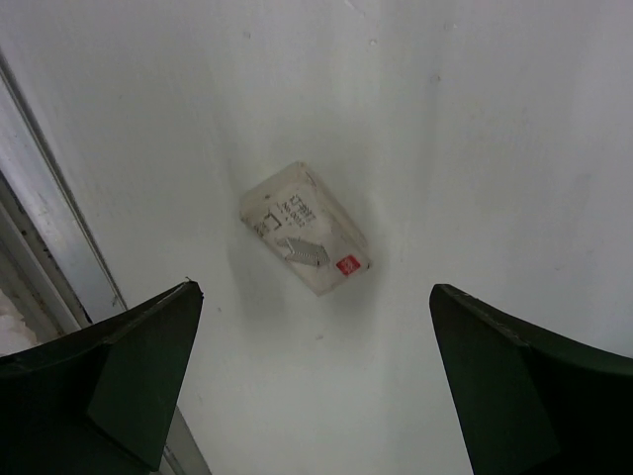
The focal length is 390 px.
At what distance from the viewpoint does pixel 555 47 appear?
5.28 inches

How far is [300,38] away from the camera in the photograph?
0.13m

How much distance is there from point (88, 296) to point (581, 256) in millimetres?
241

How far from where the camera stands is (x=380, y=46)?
13.0 cm

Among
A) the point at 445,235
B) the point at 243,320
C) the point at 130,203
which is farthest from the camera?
the point at 243,320

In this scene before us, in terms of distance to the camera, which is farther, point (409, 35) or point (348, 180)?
point (348, 180)

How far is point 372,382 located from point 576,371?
18.8cm

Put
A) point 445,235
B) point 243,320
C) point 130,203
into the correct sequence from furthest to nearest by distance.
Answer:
point 243,320 → point 445,235 → point 130,203

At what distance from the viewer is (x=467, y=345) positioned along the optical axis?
0.11 m

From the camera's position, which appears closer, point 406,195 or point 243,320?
point 406,195

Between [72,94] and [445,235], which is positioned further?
[445,235]

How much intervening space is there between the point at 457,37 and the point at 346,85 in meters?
0.04

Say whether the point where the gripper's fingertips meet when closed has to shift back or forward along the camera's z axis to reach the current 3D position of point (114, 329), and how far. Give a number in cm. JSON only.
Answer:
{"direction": "back", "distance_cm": 5.4}

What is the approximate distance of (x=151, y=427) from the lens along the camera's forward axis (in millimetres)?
107

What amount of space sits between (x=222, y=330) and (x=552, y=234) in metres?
0.17

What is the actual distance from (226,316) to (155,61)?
121mm

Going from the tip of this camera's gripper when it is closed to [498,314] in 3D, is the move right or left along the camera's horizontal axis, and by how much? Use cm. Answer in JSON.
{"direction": "right", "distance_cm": 5.1}

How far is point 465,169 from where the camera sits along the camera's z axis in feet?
0.52

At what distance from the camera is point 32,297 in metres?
0.18

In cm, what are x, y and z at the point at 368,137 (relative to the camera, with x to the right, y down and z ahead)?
(2.1, -3.8, 14.8)

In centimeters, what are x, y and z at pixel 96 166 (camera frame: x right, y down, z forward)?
(-8.2, -2.6, 14.6)

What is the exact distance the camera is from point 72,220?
160 mm

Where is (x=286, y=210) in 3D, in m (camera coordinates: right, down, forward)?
(-0.010, -0.010, 0.146)

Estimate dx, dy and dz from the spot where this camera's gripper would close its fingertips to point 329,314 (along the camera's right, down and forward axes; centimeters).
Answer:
(0.9, 2.0, 5.3)

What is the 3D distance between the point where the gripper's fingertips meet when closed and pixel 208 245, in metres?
0.05

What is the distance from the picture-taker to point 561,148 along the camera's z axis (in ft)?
0.52

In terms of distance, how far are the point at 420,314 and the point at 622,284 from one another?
0.361ft
